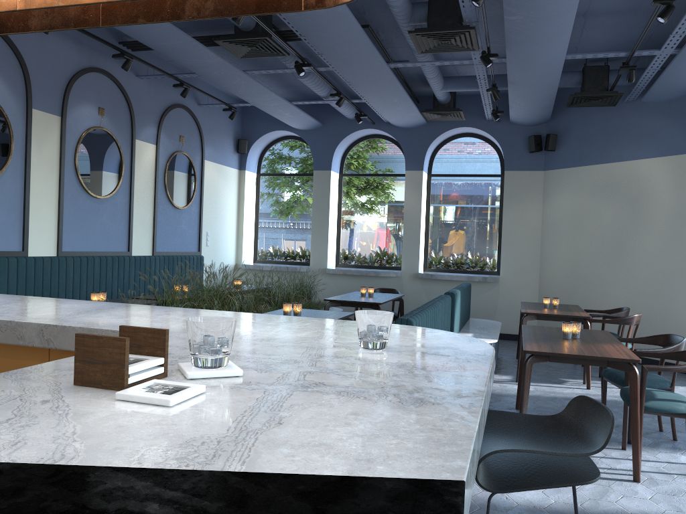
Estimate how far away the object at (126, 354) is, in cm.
123.4
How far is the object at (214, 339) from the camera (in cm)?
128.7
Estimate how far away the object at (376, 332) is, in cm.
167.8
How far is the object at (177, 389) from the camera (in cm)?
120.5
